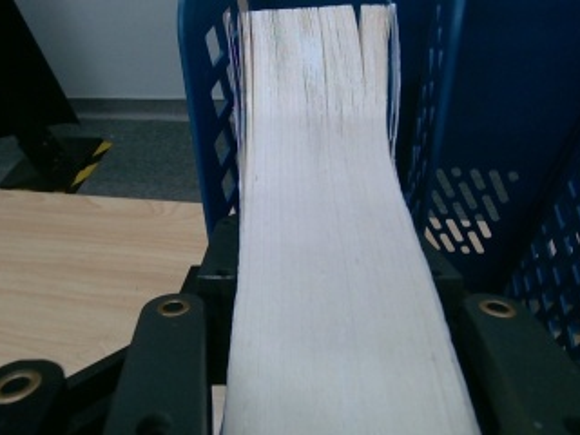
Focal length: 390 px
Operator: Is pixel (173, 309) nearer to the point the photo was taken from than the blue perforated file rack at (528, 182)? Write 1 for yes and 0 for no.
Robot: 1
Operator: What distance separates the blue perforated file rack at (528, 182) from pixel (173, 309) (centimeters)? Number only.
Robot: 23.9
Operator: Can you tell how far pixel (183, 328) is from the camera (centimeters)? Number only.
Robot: 6.5
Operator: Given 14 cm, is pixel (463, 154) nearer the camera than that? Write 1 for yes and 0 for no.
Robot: 0
